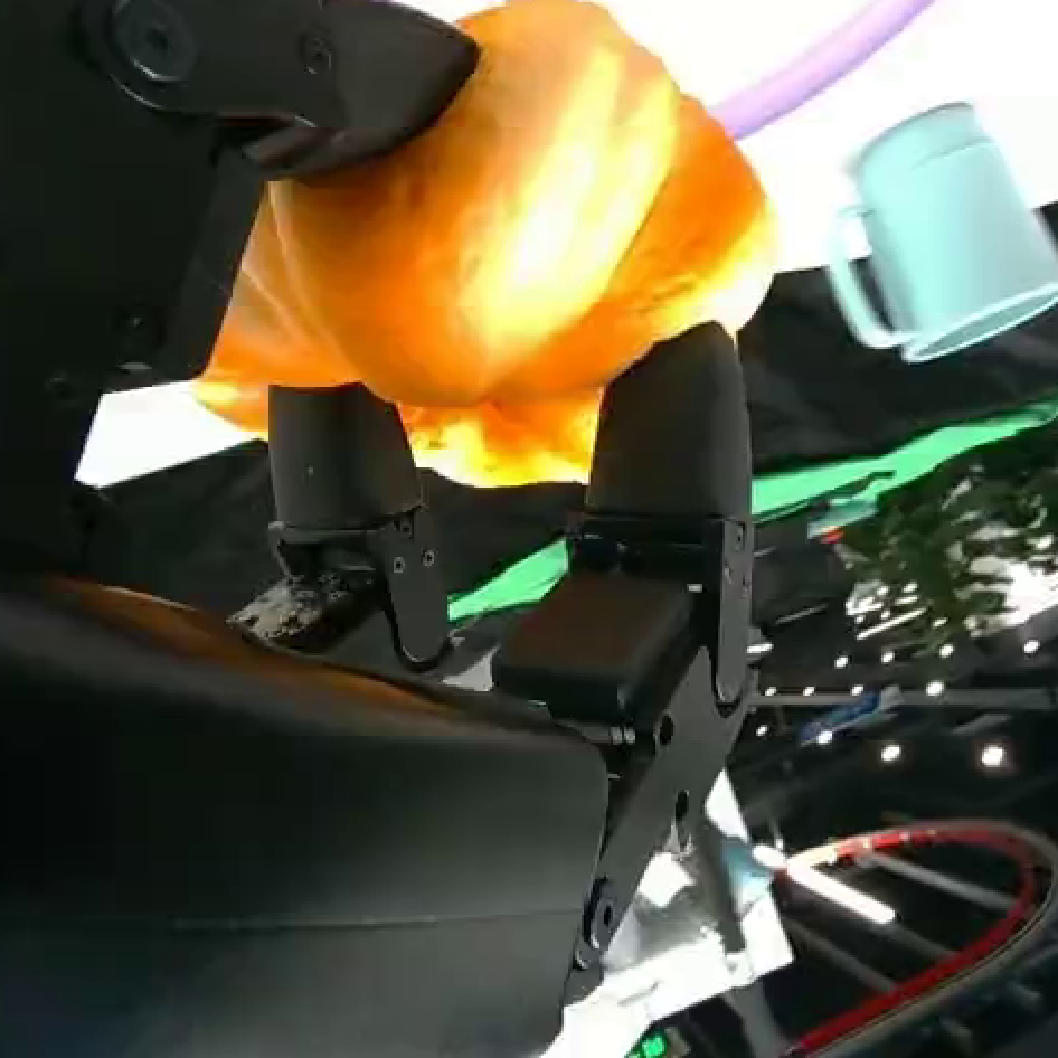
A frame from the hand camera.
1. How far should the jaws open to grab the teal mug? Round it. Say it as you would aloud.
Nine centimetres.
